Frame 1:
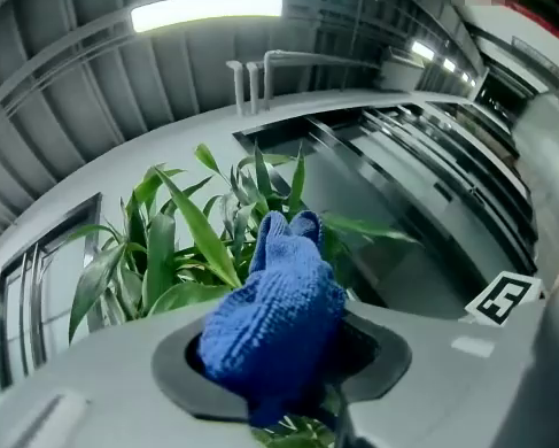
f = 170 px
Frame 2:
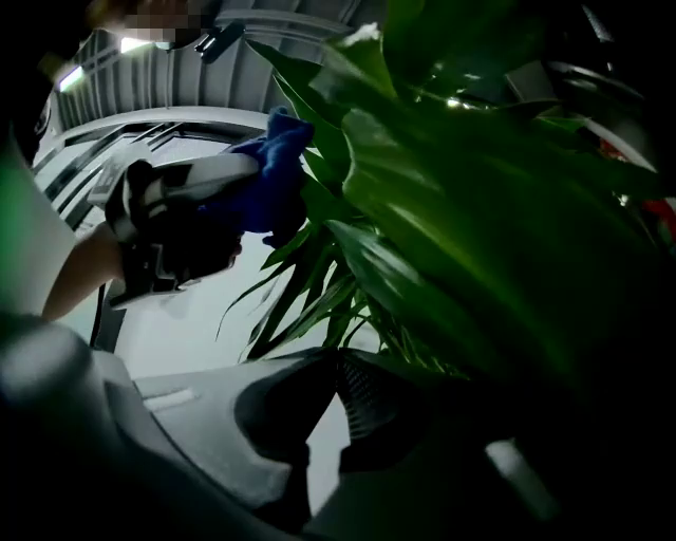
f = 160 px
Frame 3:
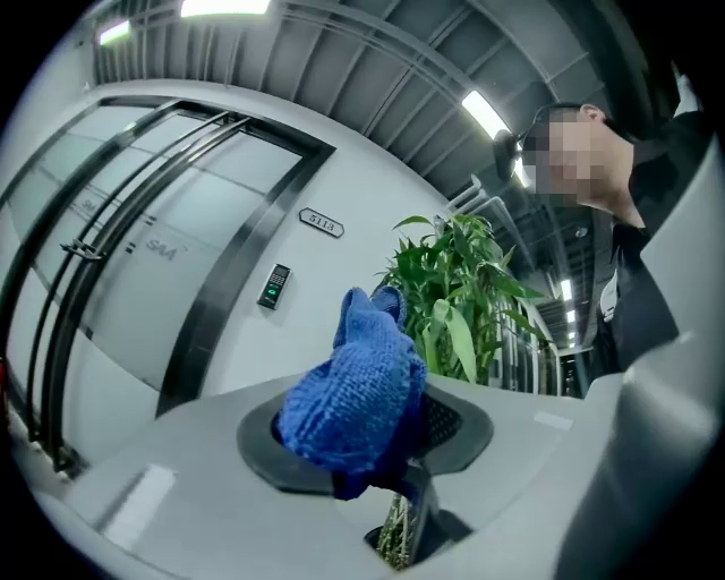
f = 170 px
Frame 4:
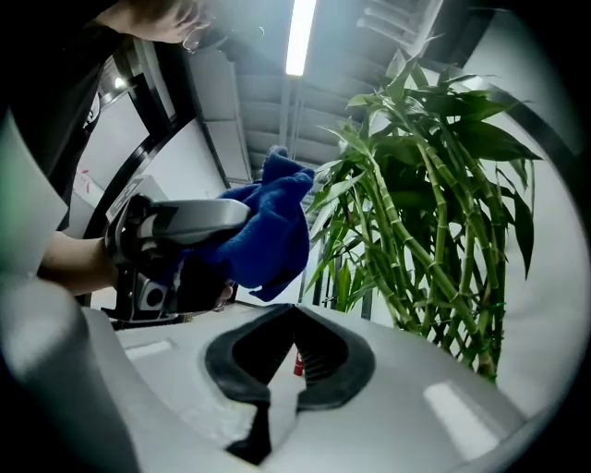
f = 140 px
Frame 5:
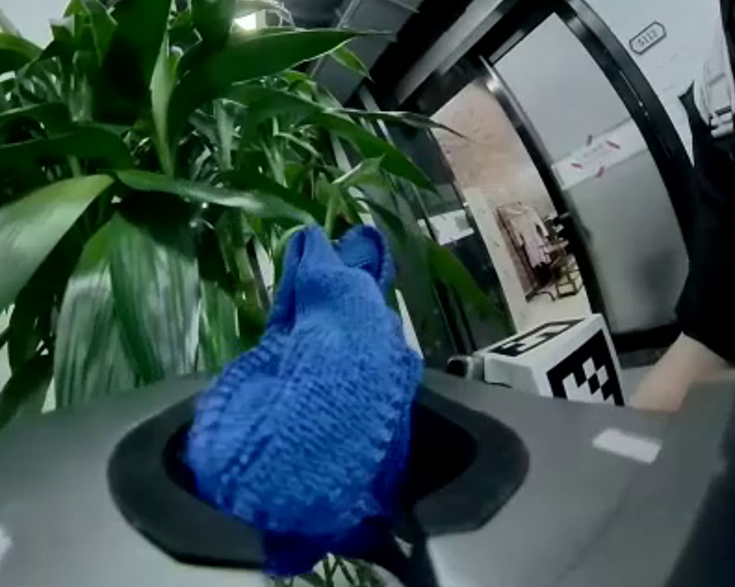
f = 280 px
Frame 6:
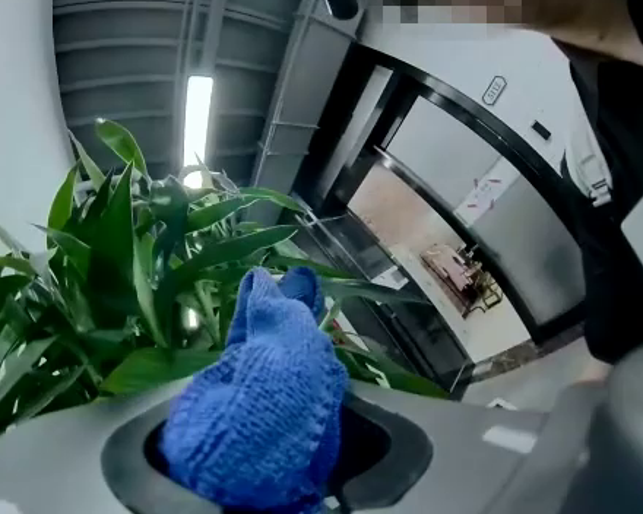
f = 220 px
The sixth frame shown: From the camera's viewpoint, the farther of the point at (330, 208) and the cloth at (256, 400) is the point at (330, 208).
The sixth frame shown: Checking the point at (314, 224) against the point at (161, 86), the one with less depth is the point at (161, 86).
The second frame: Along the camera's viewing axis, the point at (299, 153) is 0.11 m out.
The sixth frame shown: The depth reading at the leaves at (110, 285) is 0.16 m.
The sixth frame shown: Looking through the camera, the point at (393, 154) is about 2.41 m away.
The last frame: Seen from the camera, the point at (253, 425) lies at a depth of 0.06 m.
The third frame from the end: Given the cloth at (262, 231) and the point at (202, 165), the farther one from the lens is the point at (202, 165).
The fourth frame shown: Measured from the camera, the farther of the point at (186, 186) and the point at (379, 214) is the point at (186, 186).
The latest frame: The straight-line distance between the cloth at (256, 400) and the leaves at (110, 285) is 0.22 m.
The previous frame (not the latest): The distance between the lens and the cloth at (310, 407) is 0.07 m.
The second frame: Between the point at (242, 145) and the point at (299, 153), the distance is 0.06 m.
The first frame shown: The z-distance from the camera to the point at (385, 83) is 2.01 m.
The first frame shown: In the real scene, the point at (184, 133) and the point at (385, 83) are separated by 3.02 m, point to point.
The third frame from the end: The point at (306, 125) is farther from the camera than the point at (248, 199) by 1.72 m.
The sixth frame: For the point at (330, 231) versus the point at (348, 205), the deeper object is the point at (348, 205).
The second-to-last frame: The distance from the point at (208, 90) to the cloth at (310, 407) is 0.26 m.
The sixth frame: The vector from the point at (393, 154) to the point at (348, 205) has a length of 1.11 m.
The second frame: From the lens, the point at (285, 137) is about 0.11 m away.
